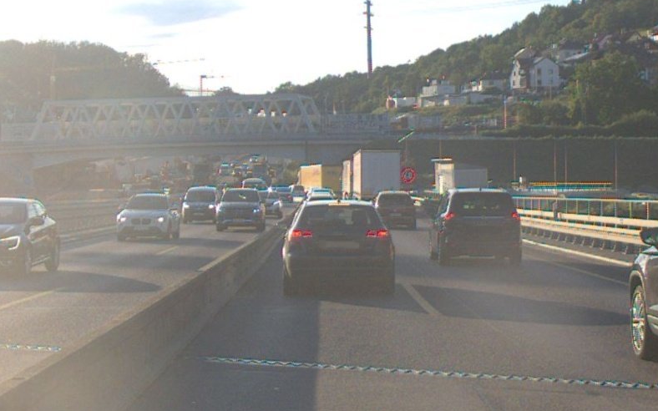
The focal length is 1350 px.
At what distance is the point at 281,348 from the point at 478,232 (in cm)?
1532

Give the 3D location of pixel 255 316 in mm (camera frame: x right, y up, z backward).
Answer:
(-929, -1337, -17169)

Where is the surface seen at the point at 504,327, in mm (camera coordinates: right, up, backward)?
(2017, -1335, -15442)

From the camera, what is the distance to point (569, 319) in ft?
53.5

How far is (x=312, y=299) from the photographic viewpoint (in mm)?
19620

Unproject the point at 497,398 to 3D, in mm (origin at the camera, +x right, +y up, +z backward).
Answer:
(1274, -1394, -10183)

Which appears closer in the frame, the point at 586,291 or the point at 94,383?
the point at 94,383

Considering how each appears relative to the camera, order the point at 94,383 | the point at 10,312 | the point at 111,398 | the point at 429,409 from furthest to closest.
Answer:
1. the point at 10,312
2. the point at 429,409
3. the point at 111,398
4. the point at 94,383

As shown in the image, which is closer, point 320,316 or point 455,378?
point 455,378

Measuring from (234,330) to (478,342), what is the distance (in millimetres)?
3093

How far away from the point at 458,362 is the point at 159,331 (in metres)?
2.72

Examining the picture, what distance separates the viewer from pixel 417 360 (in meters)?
12.5

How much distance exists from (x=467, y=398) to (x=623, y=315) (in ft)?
23.7

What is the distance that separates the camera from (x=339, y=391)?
34.4ft

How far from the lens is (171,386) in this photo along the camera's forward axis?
10.9m

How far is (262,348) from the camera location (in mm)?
13507

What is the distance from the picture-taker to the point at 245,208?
57009 mm

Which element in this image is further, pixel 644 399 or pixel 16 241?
pixel 16 241

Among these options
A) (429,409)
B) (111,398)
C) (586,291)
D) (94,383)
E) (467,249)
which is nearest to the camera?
(94,383)

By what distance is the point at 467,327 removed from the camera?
15.6 metres

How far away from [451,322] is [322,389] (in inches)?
215

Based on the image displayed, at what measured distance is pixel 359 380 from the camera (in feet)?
37.1

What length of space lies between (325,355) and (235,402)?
9.48 feet
